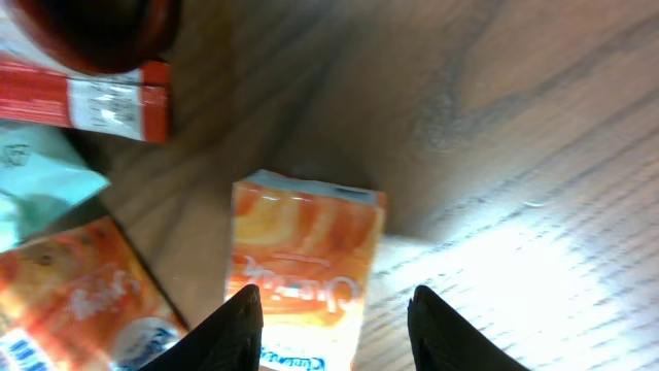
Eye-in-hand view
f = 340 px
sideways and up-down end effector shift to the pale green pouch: left: 0.119 m; up: 0.012 m
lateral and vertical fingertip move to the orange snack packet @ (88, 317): left: 0.095 m; down: 0.031 m
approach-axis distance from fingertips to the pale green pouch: 0.055 m
